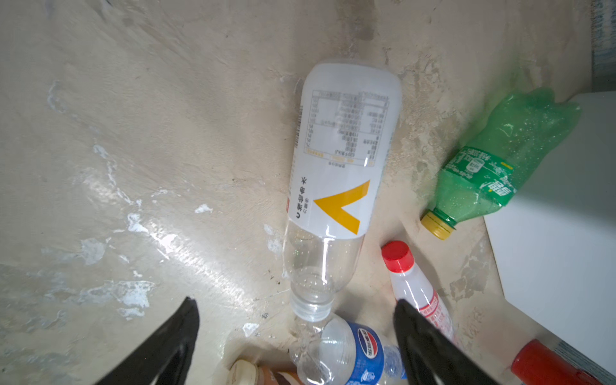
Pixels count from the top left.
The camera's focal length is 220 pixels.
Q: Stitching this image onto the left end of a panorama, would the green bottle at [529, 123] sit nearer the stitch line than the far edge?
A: yes
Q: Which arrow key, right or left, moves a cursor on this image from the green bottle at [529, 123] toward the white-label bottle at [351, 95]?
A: left
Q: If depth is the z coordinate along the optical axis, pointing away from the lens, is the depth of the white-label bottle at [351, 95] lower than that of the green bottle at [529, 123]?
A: yes
